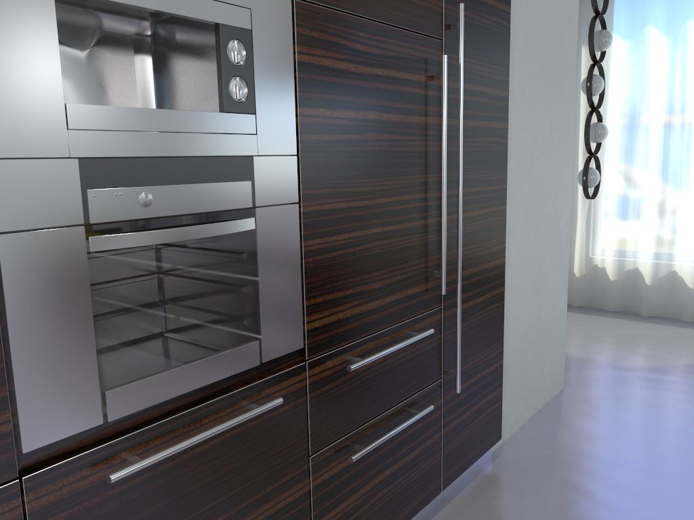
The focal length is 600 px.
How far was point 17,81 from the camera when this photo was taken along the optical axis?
3.49ft

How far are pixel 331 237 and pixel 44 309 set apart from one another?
0.86m

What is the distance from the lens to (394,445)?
2.17 m

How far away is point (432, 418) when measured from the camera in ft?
7.81

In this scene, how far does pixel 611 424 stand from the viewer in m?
3.32

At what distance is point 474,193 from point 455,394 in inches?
33.3

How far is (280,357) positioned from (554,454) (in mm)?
1922

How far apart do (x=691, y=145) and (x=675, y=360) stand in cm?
195

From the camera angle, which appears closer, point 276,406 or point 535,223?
point 276,406

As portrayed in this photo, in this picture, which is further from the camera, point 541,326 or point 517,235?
point 541,326

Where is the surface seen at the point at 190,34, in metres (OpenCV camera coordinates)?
(-0.38, -0.55, 1.47)

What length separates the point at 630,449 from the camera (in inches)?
120

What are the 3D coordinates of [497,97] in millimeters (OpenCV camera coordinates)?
(652, -702, 2600)

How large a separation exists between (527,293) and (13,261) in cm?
267

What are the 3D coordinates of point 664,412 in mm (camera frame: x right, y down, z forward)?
(1825, 878, 3454)

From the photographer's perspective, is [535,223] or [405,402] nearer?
[405,402]

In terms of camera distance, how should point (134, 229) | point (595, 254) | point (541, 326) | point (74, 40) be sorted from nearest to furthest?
point (134, 229) → point (74, 40) → point (541, 326) → point (595, 254)

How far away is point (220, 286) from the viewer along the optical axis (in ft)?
4.82

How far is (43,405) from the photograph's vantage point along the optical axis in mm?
1149

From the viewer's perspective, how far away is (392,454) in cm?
217

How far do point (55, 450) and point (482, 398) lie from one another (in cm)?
197

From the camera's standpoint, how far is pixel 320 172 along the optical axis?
5.67 feet

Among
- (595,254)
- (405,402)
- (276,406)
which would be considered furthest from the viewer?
(595,254)
